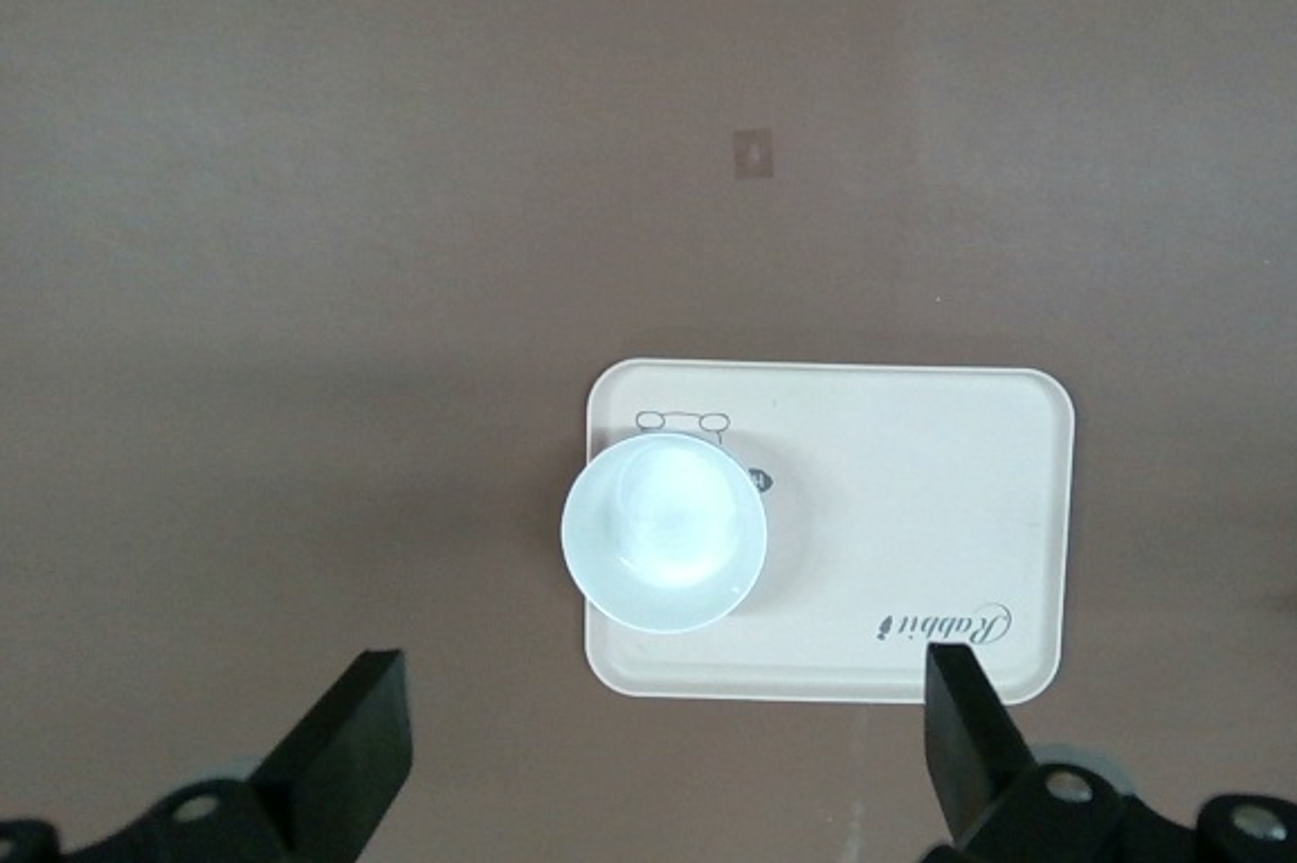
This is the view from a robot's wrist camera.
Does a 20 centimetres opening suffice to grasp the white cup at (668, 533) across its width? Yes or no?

yes

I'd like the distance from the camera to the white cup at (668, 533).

about 21.4 inches

